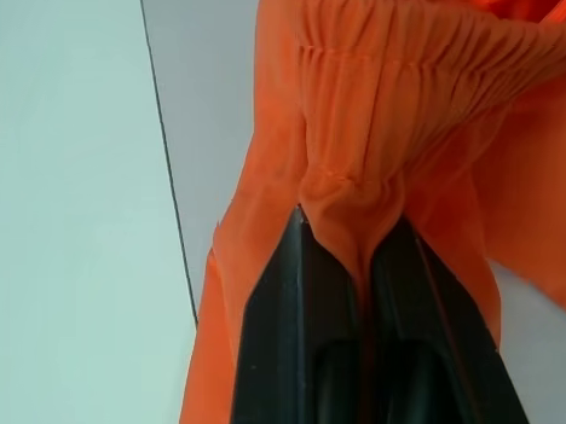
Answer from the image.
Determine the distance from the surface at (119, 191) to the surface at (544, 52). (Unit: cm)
30.8 cm.
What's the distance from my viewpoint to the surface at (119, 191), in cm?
33.0 cm.
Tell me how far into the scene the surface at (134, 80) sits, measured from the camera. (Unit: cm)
33.4 cm.
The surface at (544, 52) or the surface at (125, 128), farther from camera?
The surface at (125, 128).
